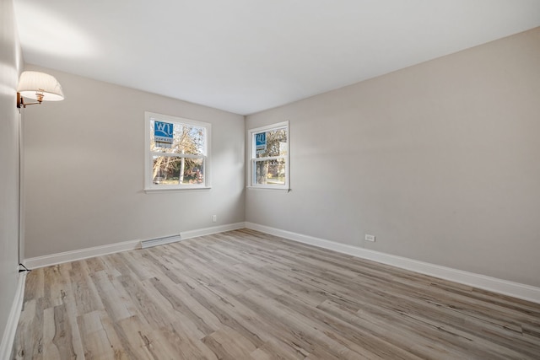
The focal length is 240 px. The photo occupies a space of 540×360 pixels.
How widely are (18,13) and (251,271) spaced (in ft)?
11.4

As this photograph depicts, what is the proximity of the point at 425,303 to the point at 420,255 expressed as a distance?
882mm

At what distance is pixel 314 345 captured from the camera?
67.9 inches

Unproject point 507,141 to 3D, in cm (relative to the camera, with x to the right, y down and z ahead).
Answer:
(246, -40, 247)

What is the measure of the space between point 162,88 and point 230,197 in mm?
2507

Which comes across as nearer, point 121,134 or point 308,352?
point 308,352

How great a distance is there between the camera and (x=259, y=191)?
5250 mm

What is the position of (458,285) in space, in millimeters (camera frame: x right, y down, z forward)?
(2115, 1183, 2676)

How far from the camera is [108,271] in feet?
9.90

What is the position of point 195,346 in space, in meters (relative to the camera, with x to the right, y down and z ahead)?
(-0.53, 1.19, 1.70)

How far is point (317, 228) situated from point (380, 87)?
2.42m

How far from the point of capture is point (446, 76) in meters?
2.83

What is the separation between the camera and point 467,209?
8.87 feet

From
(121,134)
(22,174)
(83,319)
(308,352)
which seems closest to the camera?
(308,352)

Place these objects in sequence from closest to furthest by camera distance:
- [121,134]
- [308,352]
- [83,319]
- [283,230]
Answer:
[308,352] < [83,319] < [121,134] < [283,230]

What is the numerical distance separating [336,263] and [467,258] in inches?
58.4

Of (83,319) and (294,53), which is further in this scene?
(294,53)

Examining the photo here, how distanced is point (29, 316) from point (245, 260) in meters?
2.18

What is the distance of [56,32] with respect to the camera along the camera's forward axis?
2.44 metres

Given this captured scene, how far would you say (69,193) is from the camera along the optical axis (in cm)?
333

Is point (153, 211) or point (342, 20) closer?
point (342, 20)

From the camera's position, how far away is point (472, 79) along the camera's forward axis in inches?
105

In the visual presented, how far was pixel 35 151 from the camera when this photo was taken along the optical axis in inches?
121
